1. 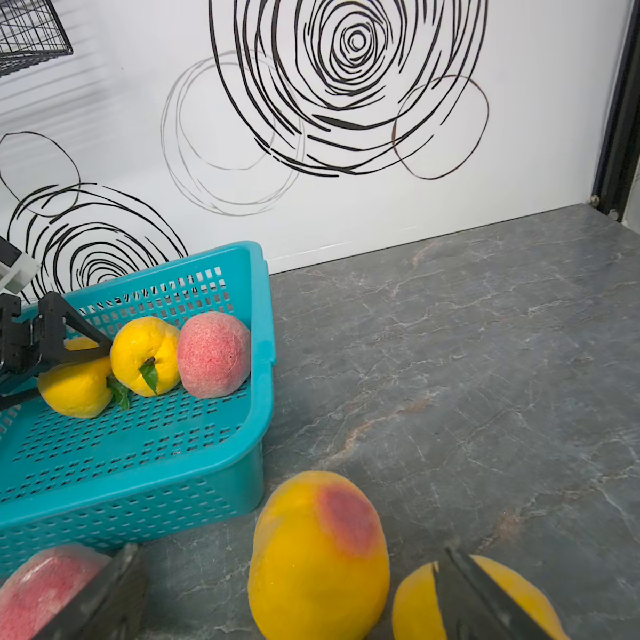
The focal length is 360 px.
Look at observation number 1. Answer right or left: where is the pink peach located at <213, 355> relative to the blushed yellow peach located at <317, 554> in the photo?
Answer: left
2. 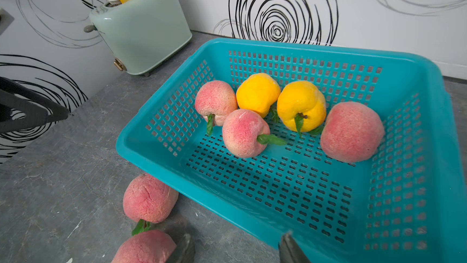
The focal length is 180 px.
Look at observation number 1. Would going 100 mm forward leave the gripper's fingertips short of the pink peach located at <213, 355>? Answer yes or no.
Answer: yes
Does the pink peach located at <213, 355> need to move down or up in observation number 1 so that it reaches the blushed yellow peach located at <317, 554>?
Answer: down
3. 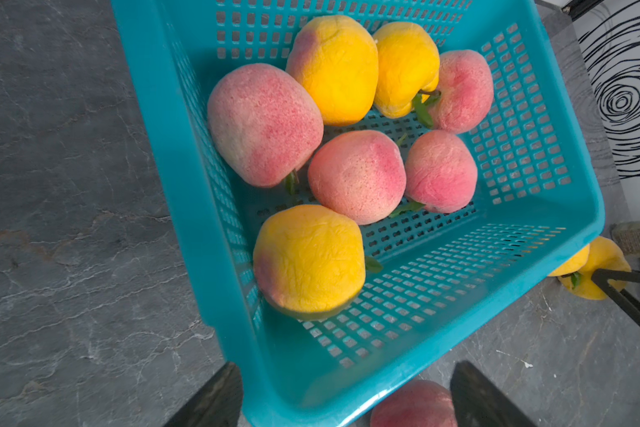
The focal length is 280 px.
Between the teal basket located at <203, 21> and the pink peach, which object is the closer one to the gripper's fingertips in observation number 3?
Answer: the pink peach
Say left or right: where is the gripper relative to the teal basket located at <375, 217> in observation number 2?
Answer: left
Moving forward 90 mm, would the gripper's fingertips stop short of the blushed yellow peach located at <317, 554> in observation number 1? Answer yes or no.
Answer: no
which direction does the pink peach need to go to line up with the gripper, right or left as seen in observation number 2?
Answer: left
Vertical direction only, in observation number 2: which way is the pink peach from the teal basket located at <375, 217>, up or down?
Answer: up
